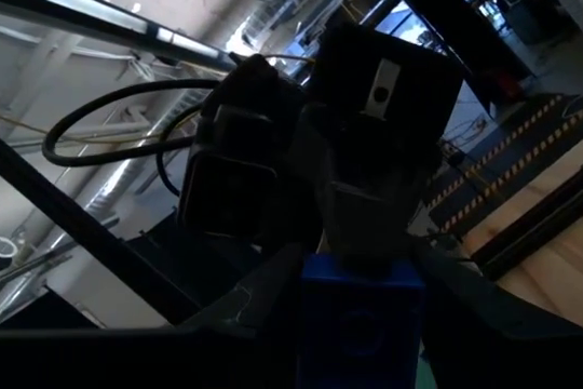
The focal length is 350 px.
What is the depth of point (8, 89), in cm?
264.7
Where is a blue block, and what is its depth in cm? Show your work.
Pixel: (360, 311)
Opposite edges: (301, 321), (419, 326)
Size in pixels = sqrt((419 - 301)**2 + (326 - 321)**2) = 118 px
Actual size ~ 2.7 cm
Distance = focal length * actual size / size in pixels = 350 * 2.7 / 118 = 8.0 cm
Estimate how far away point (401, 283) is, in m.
0.080
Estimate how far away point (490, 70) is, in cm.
350.2
